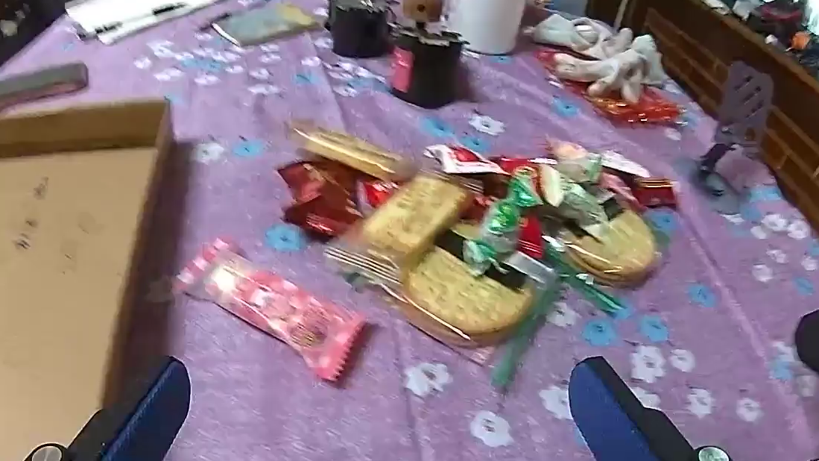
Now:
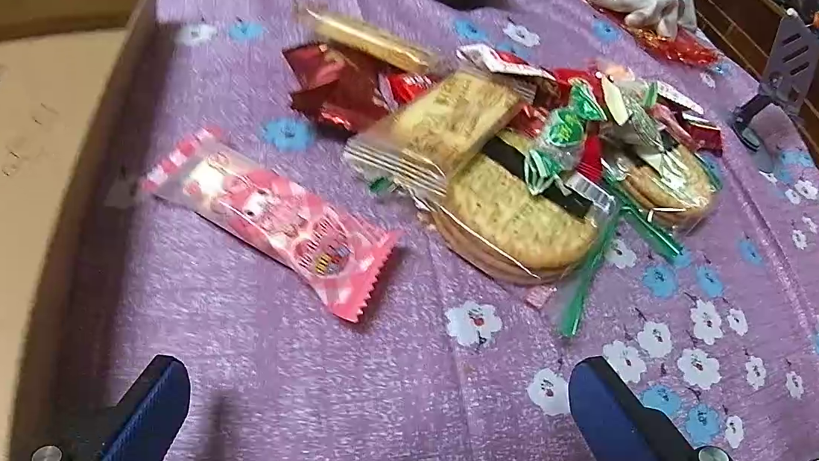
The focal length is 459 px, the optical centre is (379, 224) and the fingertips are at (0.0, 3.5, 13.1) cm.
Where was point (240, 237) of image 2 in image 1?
[249, 322]
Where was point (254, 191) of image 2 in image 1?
[257, 288]
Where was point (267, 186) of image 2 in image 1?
[267, 284]
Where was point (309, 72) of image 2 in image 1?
[298, 187]
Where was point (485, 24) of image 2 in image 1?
[453, 119]
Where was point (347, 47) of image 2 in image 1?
[329, 160]
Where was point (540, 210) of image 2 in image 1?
[481, 287]
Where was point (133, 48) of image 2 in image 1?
[158, 166]
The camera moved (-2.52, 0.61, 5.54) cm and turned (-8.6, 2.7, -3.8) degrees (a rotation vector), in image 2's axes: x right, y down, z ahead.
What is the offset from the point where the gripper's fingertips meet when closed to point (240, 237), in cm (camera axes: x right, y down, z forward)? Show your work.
Same point in image 1: (249, 322)
Lens distortion: too large to triangulate
Depth by eye ≈ 15.3 cm
Right of the camera ≈ -4.8 cm
Down from the camera ≈ 0.4 cm
From the fingertips = (right, down, depth) - fingertips = (-4.8, 0.4, 15.3) - (0.0, 3.5, 13.1) = (-4.8, -3.1, 2.2) cm
Is that point where the fingertips would close? no
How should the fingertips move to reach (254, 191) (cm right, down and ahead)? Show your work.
Same point in image 1: (257, 288)
Lens distortion: too large to triangulate
Depth by eye ≈ 15.4 cm
Right of the camera = (x - centre x) * depth / focal length = (254 - 379) * 15.4 / 459 = -4.2 cm
Down from the camera = (y - centre y) * depth / focal length = (191 - 224) * 15.4 / 459 = -1.1 cm
From the fingertips = (right, down, depth) - fingertips = (-4.2, -1.1, 15.4) - (0.0, 3.5, 13.1) = (-4.2, -4.6, 2.3) cm
Is that point where the fingertips would close? no
